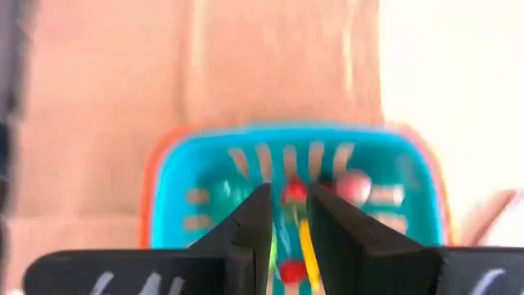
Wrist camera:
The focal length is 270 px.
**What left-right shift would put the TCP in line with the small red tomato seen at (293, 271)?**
right 1.5 centimeters

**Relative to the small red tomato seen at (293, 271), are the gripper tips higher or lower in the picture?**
higher

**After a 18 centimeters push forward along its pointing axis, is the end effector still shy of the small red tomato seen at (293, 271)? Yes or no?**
no

